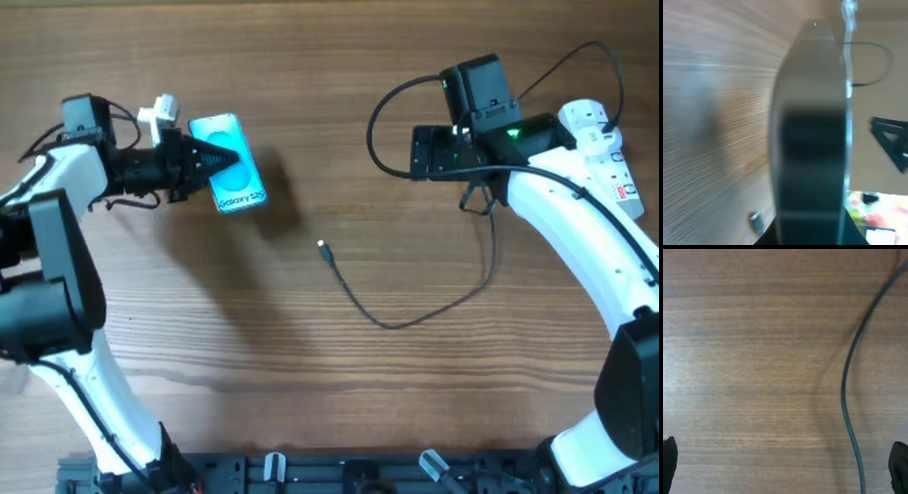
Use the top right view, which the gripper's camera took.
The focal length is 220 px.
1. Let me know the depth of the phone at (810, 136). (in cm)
4.8 centimeters.
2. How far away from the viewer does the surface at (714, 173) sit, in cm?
19.1 centimeters.
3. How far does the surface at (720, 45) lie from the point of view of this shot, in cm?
18.6 centimeters.
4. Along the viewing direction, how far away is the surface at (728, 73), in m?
0.198 meters.
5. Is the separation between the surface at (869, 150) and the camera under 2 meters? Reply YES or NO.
YES.
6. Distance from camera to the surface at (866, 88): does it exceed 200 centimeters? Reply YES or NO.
NO.
